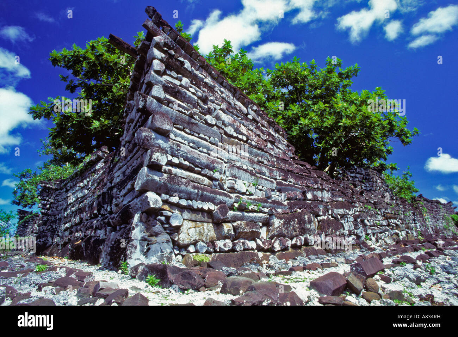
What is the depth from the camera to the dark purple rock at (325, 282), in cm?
210.5
